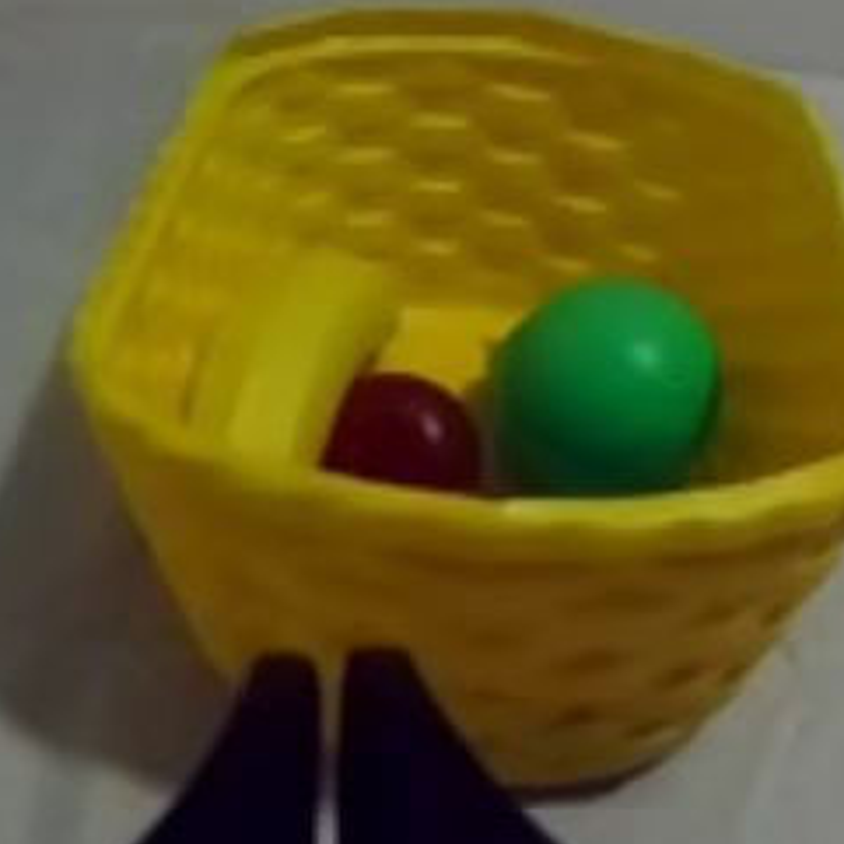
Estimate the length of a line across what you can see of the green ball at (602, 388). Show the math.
Real span ≈ 6.7 cm
Opposite edges: (488, 388), (719, 388)
Span in pixels = 719 − 488 = 231 px
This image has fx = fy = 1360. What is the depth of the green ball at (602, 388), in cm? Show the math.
Distance from the camera = focal length × real span ÷ span in pixels = 1360 × 6.7 ÷ 231 = 39.4 cm
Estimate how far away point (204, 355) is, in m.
0.387
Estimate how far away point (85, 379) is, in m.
0.292
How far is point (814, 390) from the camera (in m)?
0.338
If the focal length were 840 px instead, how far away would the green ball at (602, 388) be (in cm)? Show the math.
Distance from the camera = focal length × real span ÷ span in pixels = 840 × 6.7 ÷ 231 = 24.4 cm
